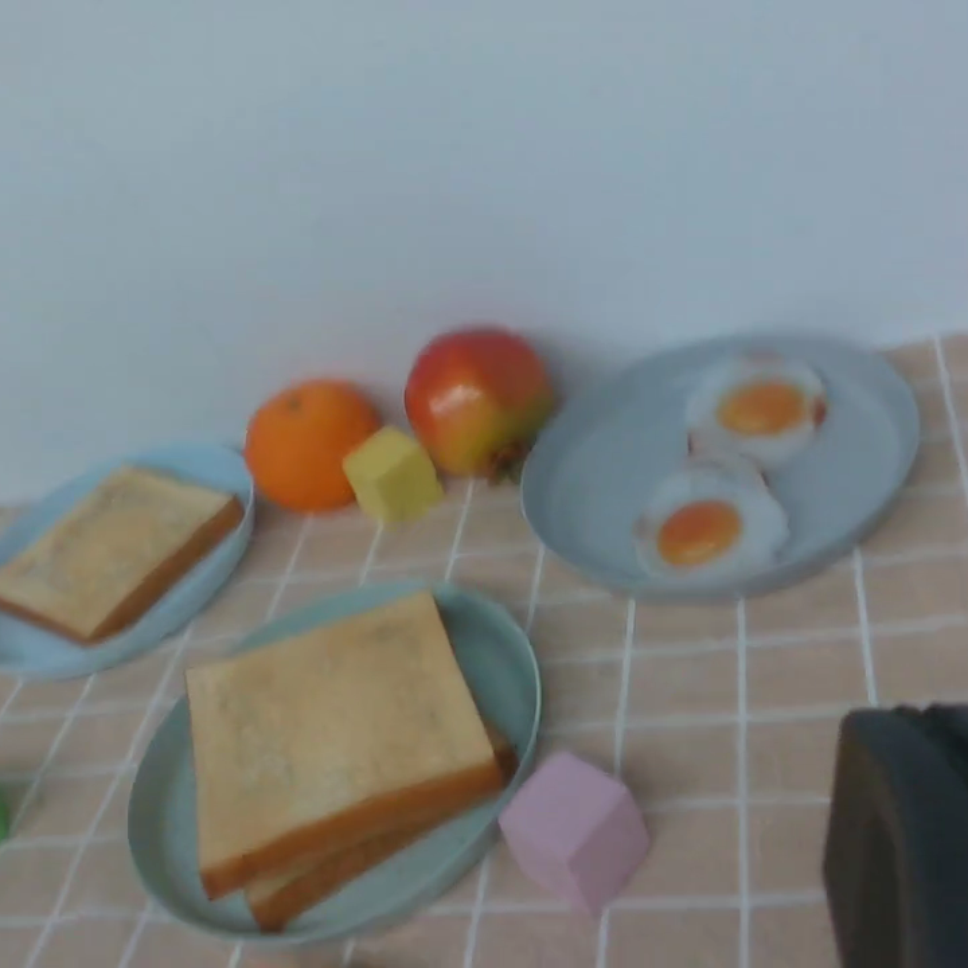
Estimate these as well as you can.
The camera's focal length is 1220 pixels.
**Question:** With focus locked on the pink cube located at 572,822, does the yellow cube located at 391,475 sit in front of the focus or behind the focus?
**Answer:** Behind the focus.

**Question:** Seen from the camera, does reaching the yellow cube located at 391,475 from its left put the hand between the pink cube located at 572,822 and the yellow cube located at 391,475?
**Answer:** No.

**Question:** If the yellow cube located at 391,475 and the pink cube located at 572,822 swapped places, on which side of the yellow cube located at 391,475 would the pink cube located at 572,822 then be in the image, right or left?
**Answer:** Left.

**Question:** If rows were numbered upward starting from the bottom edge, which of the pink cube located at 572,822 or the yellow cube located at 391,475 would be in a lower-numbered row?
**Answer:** The pink cube.

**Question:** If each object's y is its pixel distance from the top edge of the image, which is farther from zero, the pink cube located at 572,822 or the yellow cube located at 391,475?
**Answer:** The pink cube.

